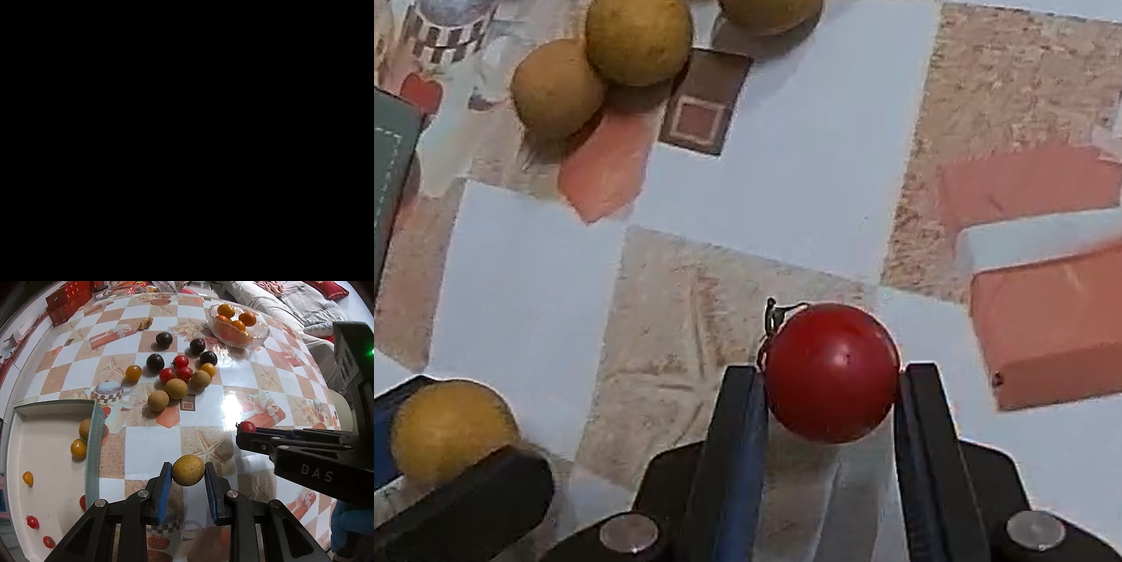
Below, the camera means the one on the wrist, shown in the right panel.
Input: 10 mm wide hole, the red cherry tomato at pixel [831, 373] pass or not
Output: Nope.
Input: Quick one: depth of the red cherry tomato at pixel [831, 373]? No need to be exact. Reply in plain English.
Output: About 115 mm.
